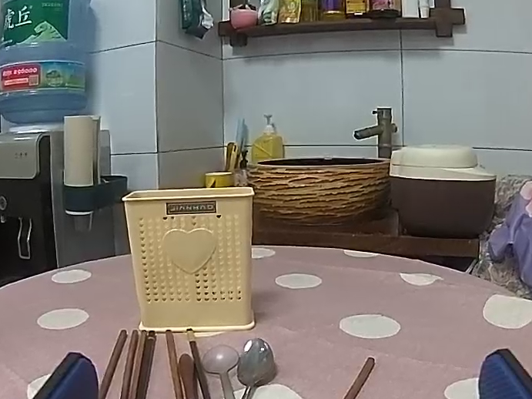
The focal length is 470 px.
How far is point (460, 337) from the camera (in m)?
0.477
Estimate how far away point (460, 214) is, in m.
0.921
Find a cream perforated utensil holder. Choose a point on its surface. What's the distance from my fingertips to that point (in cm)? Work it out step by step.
Where the fingertips would meet: at (290, 350), depth ≈ 12.9 cm
Cream perforated utensil holder: at (188, 234), depth ≈ 49.5 cm
Forward = object depth - fingertip depth = 49.5 - 12.9 = 36.6 cm
Right of the fingertips ≈ -10.5 cm
Down from the fingertips ≈ -2.1 cm
Total distance = sqrt(forward^2 + right^2 + down^2) = sqrt(36.6^2 + (-10.5)^2 + (-2.1)^2) = 38.1 cm
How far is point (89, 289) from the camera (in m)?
0.661
